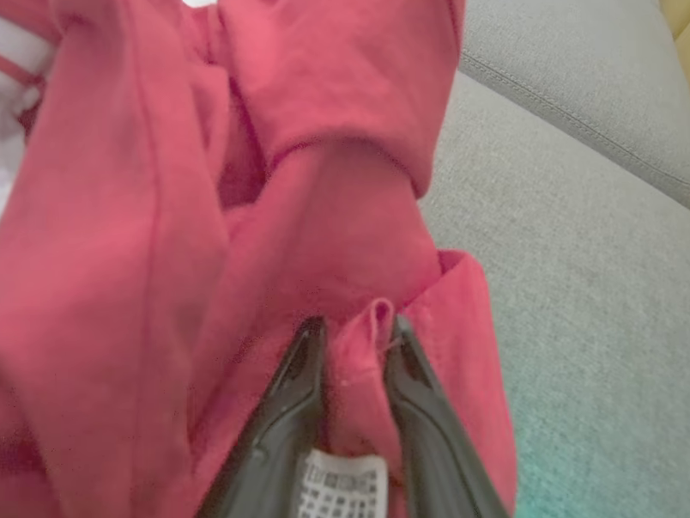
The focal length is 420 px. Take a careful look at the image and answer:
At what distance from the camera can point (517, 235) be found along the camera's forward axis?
0.551 feet

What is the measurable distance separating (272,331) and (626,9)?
1.007m

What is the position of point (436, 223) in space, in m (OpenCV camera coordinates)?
(0.034, -0.013, 0.157)

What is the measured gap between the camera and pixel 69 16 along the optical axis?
82 mm

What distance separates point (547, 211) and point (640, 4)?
3.610ft

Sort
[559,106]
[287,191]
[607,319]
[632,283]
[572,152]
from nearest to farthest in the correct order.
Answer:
[287,191] → [607,319] → [632,283] → [572,152] → [559,106]

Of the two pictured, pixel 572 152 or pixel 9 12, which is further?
pixel 572 152

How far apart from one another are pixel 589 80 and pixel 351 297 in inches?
19.18

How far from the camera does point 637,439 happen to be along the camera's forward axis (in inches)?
4.74

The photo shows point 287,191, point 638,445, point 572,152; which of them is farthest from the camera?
point 572,152

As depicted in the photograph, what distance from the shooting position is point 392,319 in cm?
9.5

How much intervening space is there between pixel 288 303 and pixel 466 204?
0.337 ft

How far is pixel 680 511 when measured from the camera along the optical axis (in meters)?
0.109

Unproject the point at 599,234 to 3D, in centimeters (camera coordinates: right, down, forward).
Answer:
(11.5, -1.1, 19.0)

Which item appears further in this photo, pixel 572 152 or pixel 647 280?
pixel 572 152

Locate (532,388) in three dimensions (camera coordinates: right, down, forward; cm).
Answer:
(5.6, 3.8, 12.2)

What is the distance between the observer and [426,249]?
108mm

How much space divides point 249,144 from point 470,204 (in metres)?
0.106

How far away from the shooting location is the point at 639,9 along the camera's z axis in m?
0.886

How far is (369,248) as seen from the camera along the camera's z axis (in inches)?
3.87

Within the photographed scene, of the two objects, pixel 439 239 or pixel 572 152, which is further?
pixel 572 152

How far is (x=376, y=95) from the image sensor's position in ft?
0.300

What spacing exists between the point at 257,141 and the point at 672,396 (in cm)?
15.5
